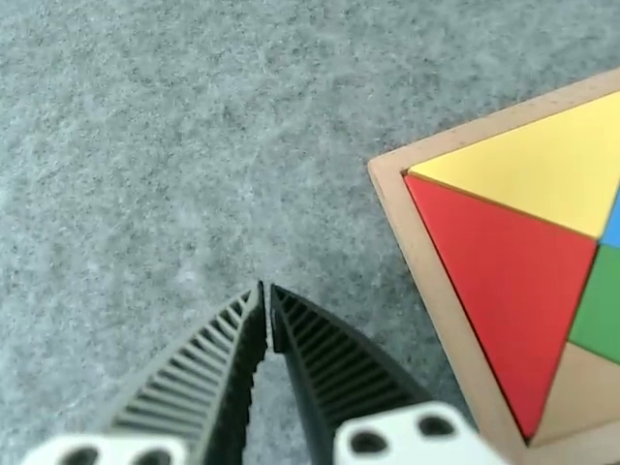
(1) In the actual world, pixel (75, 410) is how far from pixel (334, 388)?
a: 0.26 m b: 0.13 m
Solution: b
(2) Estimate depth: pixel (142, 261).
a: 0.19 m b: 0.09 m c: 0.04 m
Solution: a
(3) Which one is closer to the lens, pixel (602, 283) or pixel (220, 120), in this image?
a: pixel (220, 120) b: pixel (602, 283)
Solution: b
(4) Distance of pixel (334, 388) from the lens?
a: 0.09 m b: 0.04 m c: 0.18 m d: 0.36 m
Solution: a
